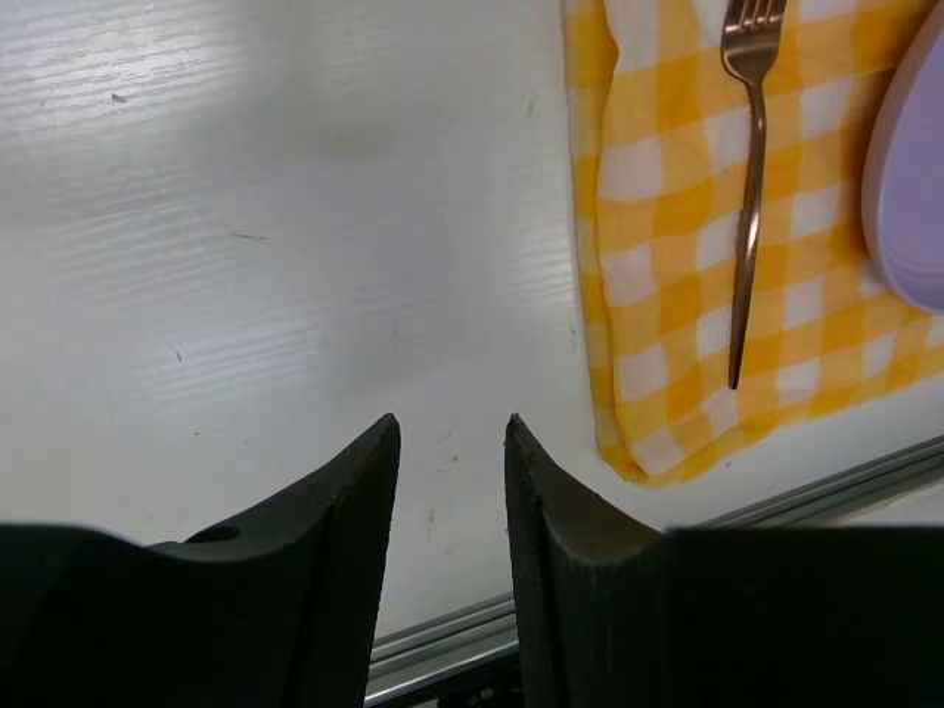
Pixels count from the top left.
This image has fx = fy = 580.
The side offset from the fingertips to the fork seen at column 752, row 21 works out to 11.3 cm to the right.
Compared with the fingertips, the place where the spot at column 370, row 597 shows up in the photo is lower.
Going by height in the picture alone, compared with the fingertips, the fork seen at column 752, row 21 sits higher.
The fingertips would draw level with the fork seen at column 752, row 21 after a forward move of 16.0 cm.
